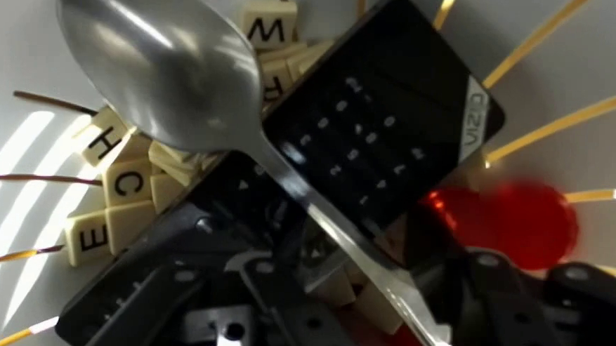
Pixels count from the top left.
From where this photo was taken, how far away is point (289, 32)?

21.3 cm

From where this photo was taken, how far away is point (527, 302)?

10.6 cm

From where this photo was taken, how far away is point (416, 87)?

16.9 cm

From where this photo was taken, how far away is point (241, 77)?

16.6 cm

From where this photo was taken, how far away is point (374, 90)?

16.9 cm

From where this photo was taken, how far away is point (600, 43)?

20.6 cm

